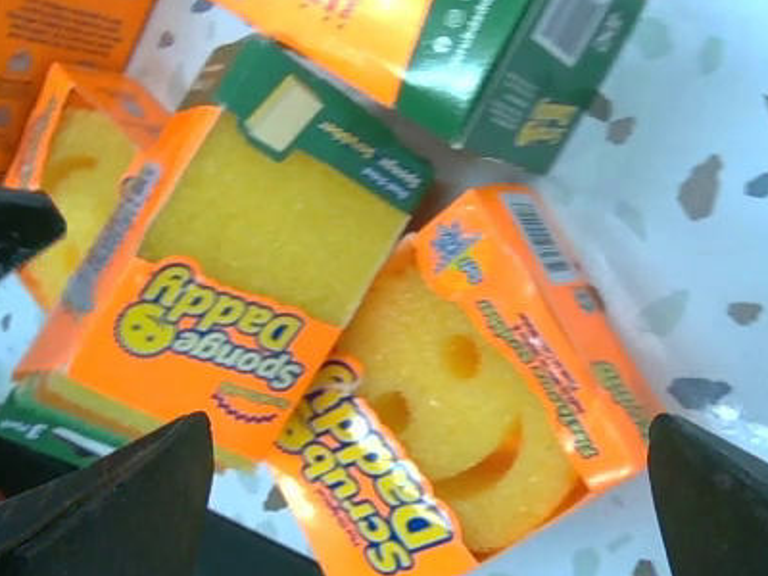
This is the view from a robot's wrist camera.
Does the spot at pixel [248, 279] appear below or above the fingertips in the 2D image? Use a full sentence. The spot at pixel [248, 279] appears above the fingertips in the 2D image.
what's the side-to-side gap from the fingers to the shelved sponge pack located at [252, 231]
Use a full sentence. Compared with the fingertips, the shelved sponge pack located at [252, 231] sits off to the side by 5.4 centimeters left.
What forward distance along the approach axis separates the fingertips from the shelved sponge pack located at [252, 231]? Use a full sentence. To be level with the shelved sponge pack located at [252, 231], the gripper must still advance 9.0 centimeters.
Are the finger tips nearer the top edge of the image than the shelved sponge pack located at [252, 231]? No.
